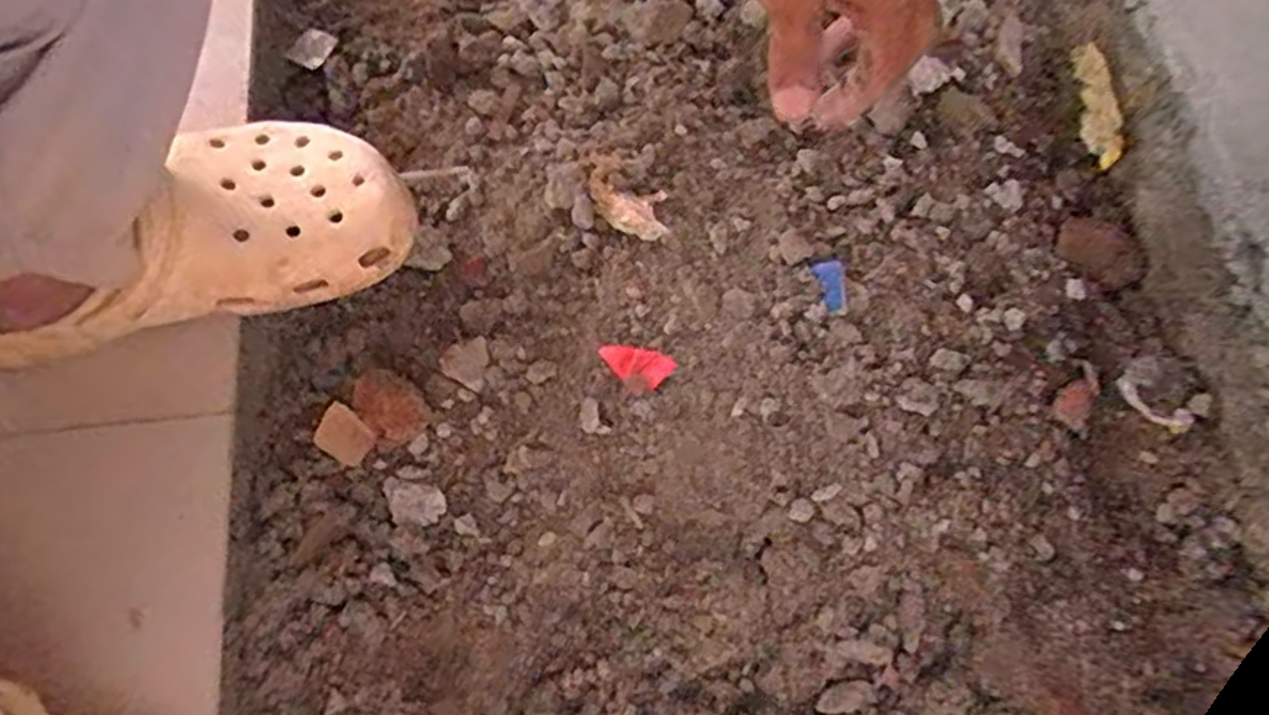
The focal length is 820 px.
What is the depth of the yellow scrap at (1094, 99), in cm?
53.6
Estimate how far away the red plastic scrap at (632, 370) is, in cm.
48.7
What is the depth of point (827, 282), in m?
0.496
